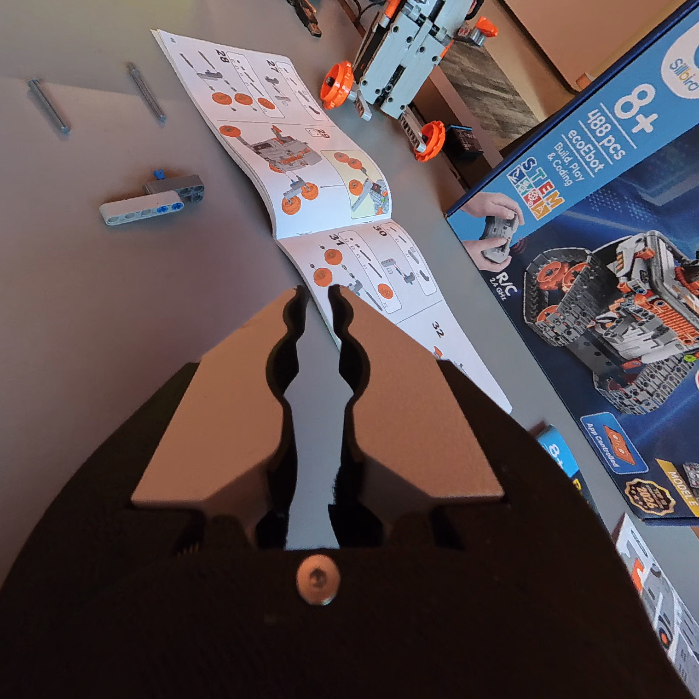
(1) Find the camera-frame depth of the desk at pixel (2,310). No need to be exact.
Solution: 136 millimeters.
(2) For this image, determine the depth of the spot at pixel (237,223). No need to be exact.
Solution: 219 millimeters.
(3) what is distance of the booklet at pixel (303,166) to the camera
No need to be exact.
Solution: 249 millimeters.
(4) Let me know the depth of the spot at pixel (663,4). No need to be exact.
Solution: 4664 millimeters.
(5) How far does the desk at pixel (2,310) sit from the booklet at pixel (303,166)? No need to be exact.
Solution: 191 millimeters.
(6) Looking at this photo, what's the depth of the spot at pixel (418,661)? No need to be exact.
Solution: 47 millimeters.
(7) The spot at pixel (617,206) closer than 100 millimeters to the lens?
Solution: No.
